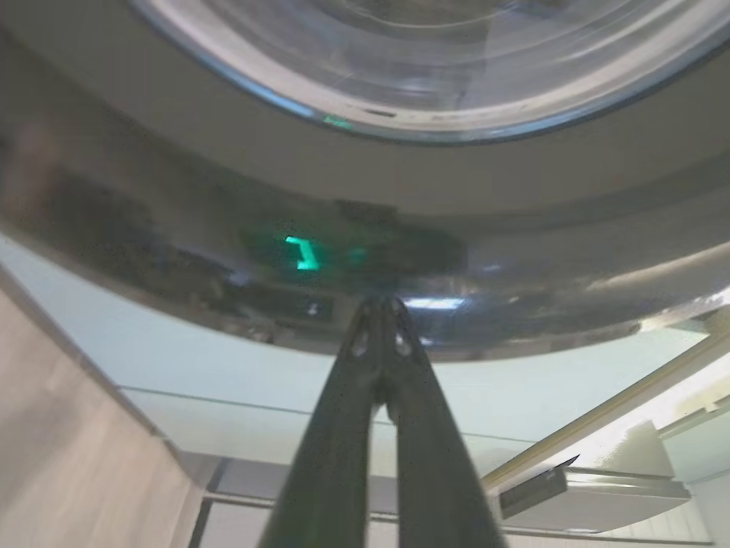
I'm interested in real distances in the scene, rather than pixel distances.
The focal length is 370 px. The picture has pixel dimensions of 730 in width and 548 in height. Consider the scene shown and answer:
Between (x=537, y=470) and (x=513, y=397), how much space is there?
1.050 feet

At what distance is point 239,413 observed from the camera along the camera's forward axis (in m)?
0.695

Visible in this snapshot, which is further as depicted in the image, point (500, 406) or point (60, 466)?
point (60, 466)

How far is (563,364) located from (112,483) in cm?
121.5

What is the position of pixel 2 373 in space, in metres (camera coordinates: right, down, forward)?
(-0.577, 0.158, 0.613)

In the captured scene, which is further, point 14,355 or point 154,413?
point 154,413

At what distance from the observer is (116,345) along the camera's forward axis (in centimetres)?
54.5

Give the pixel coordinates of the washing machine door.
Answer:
[553, 221]

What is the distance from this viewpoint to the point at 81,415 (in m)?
0.857

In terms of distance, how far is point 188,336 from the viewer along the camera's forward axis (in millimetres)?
489

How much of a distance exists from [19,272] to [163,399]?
33.9 cm

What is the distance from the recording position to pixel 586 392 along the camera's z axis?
1.559 ft

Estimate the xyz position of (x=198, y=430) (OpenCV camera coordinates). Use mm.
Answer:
(-350, 330, 818)

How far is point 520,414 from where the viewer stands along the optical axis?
54.9 centimetres

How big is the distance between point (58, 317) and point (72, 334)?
42mm

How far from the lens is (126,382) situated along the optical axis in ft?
2.155

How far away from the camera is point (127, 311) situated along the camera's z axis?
1.517 ft

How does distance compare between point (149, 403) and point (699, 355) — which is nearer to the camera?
point (699, 355)
